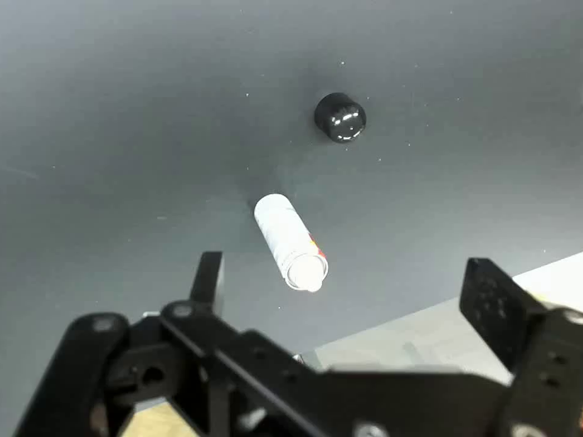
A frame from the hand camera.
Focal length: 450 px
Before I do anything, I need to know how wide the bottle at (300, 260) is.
about 2.0 in
